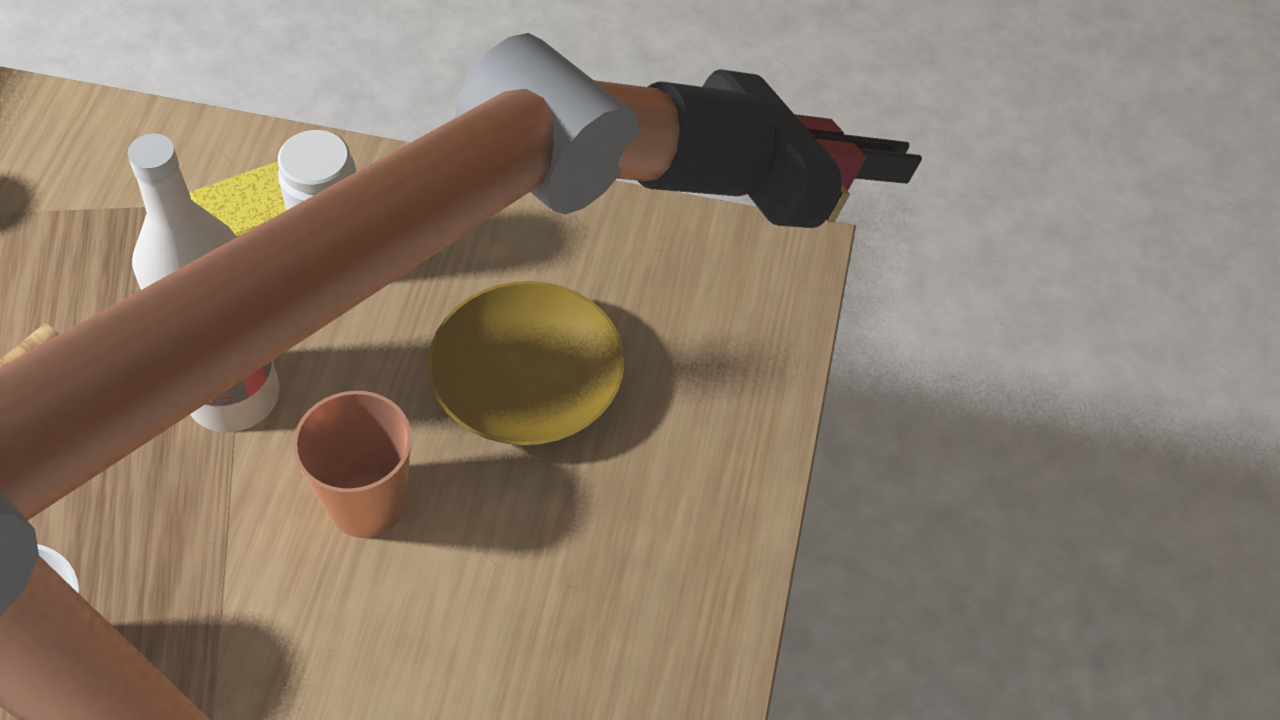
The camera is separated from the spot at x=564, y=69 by 0.9 meters.
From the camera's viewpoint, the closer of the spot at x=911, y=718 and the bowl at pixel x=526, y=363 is the bowl at pixel x=526, y=363.
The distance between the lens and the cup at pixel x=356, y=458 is 1.3 meters.
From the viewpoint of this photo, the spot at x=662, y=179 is 0.9 meters away.
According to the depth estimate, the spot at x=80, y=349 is 0.6 meters from the camera.
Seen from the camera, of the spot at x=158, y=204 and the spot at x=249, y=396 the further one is the spot at x=249, y=396.
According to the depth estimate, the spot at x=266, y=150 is 1.5 meters from the camera.
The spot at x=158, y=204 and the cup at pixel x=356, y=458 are 0.3 meters apart.
